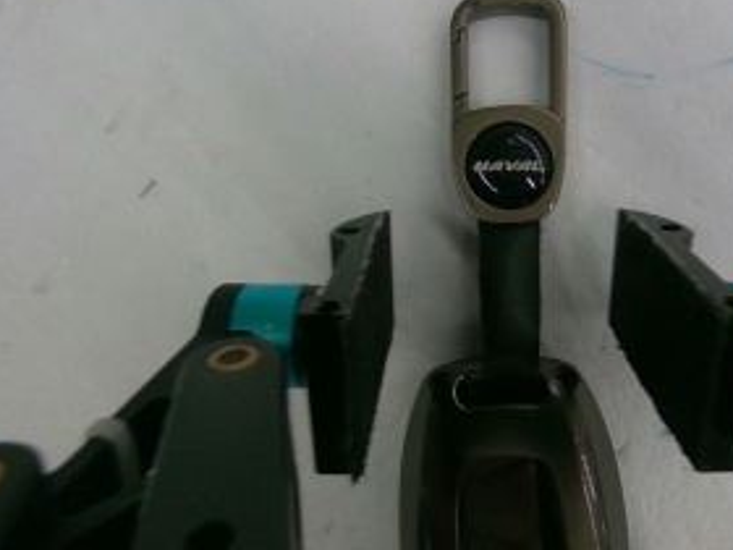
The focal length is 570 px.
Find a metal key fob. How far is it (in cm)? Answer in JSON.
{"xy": [509, 137], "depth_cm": 10.4}
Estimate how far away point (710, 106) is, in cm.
10.9
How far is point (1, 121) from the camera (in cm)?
12.1
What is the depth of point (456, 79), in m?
0.11
